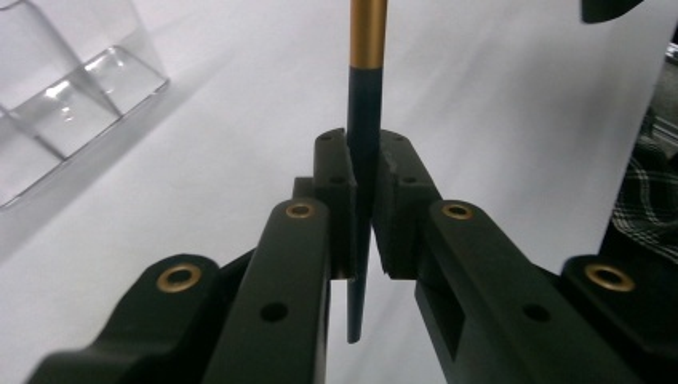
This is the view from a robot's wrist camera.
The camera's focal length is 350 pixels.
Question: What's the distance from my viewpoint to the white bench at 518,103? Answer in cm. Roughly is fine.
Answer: 26 centimetres

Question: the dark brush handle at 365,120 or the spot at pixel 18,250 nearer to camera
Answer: the dark brush handle at 365,120

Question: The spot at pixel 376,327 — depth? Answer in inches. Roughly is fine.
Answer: 7 inches

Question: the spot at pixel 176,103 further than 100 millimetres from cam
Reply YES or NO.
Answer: YES

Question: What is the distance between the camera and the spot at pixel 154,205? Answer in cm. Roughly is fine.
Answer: 20 centimetres

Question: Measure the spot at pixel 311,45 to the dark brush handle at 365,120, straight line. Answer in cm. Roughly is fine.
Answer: 20 centimetres

